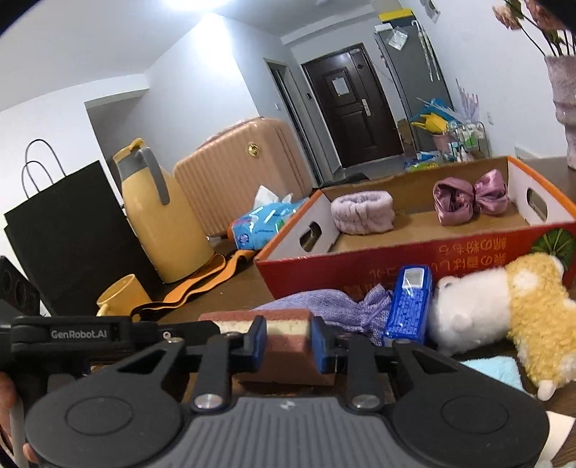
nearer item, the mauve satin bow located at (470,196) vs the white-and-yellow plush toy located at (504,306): the white-and-yellow plush toy
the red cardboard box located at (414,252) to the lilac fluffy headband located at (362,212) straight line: 18.2 cm
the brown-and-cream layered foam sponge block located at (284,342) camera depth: 15.8 cm
